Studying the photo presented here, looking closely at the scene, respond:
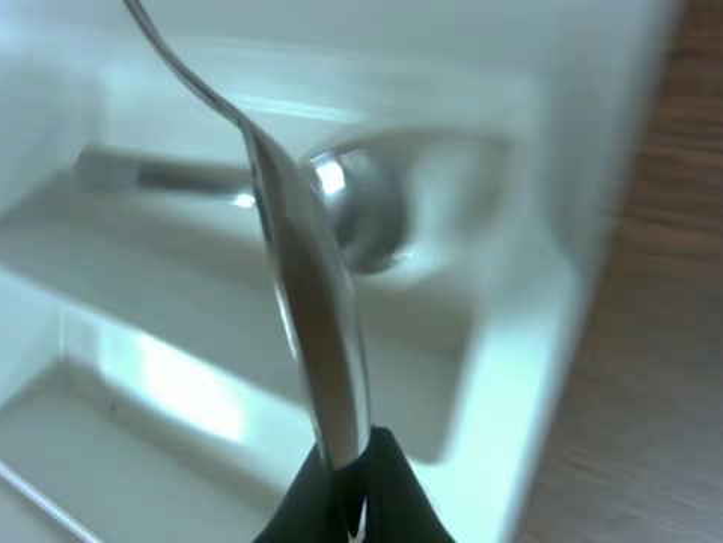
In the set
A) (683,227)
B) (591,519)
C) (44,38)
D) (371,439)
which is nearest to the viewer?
(371,439)

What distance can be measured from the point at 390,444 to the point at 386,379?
0.327 feet

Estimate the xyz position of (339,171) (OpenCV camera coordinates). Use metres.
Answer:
(-0.008, -0.035, 0.172)

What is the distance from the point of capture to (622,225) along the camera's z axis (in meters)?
0.140

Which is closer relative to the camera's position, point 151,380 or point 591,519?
point 591,519

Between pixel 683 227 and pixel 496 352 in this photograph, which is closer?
pixel 683 227

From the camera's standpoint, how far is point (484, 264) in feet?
0.524

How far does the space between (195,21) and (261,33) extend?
0.035 m

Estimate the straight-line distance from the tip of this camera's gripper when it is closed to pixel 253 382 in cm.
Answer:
6.8

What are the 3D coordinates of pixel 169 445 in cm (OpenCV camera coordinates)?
(-9.7, 8.8, 24.5)

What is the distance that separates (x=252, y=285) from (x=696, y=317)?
0.150 m

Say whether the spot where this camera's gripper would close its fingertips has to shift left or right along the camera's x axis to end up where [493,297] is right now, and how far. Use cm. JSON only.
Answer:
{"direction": "right", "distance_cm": 4.5}

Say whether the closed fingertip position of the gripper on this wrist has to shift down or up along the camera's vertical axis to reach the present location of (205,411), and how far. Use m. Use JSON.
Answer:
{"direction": "down", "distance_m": 0.032}

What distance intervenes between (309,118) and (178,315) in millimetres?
89

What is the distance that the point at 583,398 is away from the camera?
0.498 feet

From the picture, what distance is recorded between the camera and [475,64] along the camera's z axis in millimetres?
152

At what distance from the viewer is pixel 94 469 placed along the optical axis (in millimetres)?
237

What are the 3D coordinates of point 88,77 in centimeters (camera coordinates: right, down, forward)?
(-13.1, -9.3, 22.9)

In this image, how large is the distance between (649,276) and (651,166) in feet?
0.100

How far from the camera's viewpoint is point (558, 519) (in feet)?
0.528

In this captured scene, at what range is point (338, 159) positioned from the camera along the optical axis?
17.3 centimetres

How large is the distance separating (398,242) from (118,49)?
0.161 metres

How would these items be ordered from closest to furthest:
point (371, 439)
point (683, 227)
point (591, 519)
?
point (371, 439) < point (683, 227) < point (591, 519)

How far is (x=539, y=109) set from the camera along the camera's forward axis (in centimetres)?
14.5

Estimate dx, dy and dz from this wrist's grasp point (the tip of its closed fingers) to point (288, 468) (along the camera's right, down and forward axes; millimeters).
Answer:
(-30, 51, 117)

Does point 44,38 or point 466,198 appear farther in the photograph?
point 44,38

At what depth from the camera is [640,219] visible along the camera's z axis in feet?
0.451
